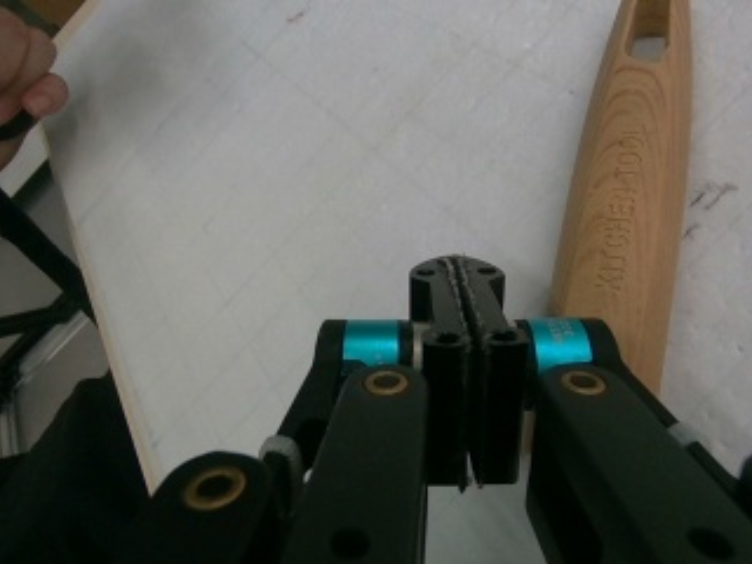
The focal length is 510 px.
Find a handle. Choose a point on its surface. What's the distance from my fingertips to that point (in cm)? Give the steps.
Where the fingertips would meet: pixel (439, 311), depth ≈ 11.2 cm
Handle: pixel (638, 177), depth ≈ 10.3 cm
Ahead = object depth − fingertip depth = 10.3 − 11.2 = -0.9 cm
Right of the fingertips ≈ 3.9 cm
Down from the fingertips ≈ -2.8 cm
Distance = √(ahead² + right² + down²) = √((-0.9)² + 3.9² + (-2.8)²) = 4.9 cm
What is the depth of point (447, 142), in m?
0.15
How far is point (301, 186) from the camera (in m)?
0.18
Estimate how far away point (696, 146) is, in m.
0.12
